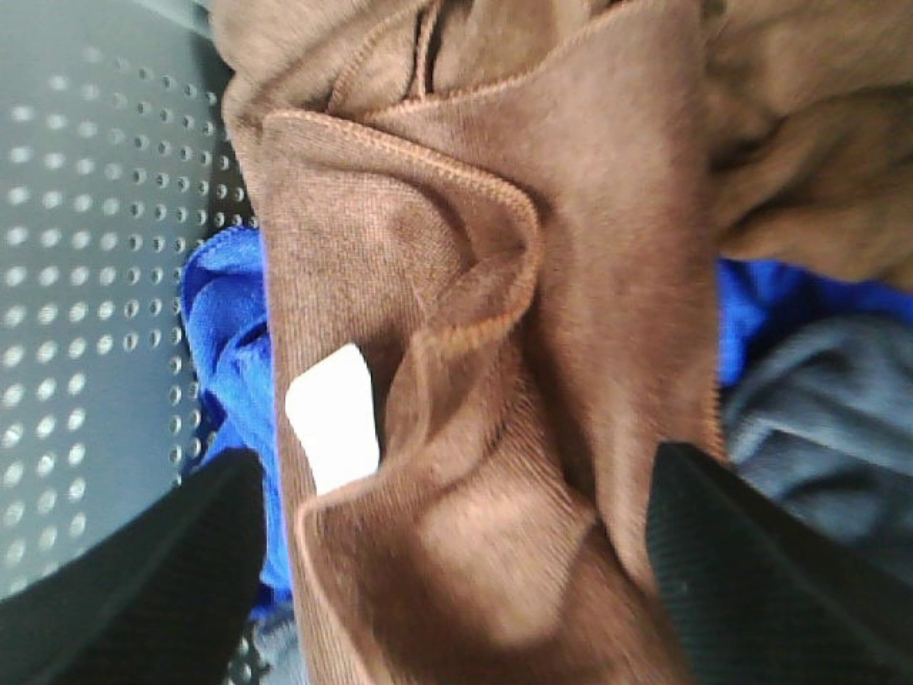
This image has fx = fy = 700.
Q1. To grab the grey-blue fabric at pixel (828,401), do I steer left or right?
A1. Relative to my fingers, the grey-blue fabric at pixel (828,401) is on my right.

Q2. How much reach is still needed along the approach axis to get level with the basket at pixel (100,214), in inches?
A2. The approach-axis offset between the TCP and the basket at pixel (100,214) is 4 inches.

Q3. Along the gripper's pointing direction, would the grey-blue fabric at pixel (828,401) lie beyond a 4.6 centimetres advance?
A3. Yes

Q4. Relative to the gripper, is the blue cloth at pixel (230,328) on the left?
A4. Yes

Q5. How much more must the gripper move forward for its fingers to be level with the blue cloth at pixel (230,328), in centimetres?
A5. The axial distance from the jaws to the blue cloth at pixel (230,328) is 11 centimetres.

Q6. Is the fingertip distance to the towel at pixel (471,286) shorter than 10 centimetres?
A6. Yes

